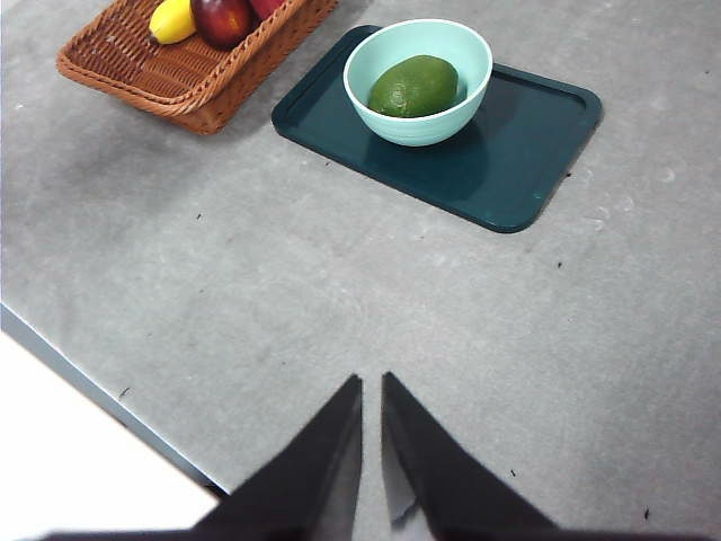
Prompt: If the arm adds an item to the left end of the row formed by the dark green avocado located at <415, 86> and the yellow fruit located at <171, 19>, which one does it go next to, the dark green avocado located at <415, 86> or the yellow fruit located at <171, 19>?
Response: the yellow fruit

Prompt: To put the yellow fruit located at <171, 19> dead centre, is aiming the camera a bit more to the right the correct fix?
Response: no

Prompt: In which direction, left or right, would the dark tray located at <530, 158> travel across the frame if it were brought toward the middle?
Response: left

